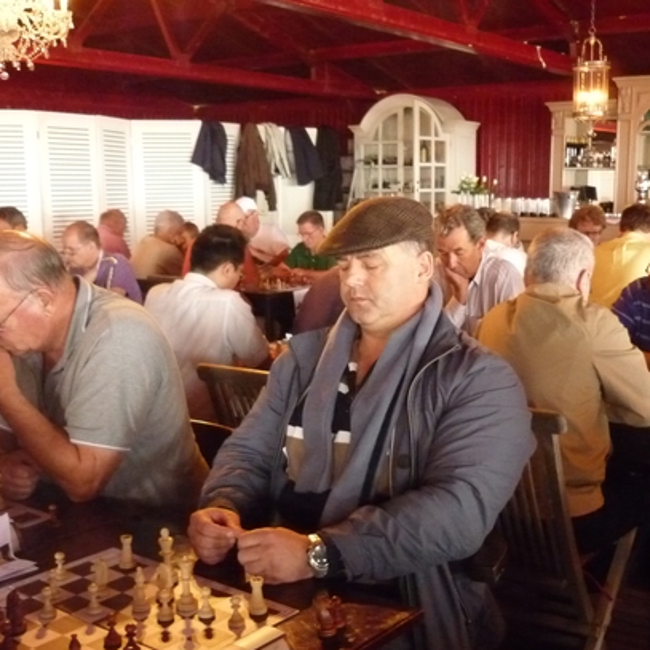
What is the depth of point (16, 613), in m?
1.378
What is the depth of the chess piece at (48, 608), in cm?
144.8
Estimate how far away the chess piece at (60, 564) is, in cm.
159.1
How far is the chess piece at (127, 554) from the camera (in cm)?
153.1
